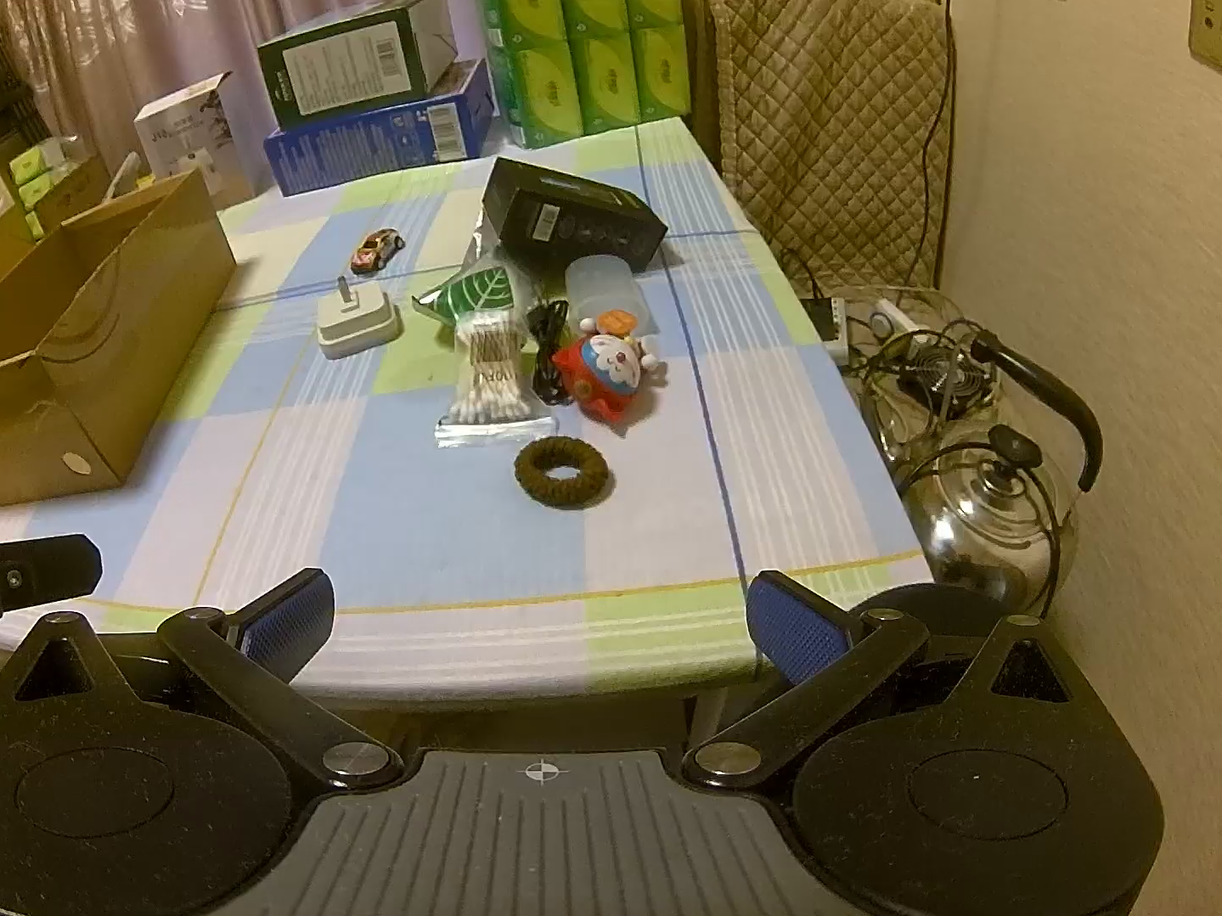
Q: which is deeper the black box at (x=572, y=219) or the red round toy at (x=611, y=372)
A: black box
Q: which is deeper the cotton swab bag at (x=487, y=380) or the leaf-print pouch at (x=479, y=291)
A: leaf-print pouch
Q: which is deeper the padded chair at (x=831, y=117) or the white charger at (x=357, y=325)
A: padded chair
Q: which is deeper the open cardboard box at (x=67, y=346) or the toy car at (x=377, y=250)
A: toy car
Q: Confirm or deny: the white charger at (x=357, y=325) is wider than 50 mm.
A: Yes.
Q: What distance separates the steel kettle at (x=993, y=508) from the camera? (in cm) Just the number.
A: 45.6
